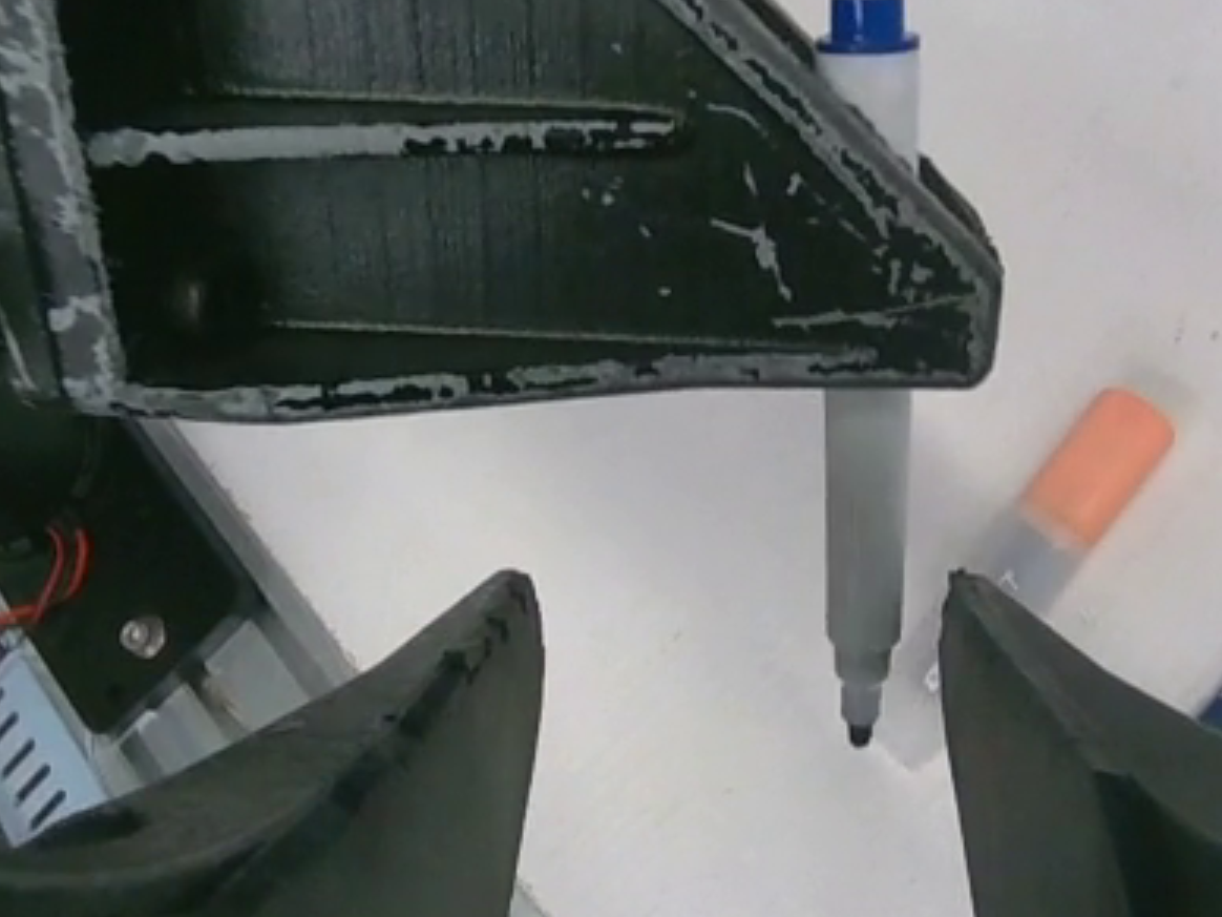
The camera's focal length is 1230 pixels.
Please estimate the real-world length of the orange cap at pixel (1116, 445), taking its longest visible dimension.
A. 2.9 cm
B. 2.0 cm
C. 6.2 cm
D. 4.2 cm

D. 4.2 cm

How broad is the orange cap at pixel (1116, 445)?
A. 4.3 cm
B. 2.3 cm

B. 2.3 cm

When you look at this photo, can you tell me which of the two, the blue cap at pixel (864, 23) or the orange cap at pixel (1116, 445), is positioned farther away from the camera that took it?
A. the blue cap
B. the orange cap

B. the orange cap

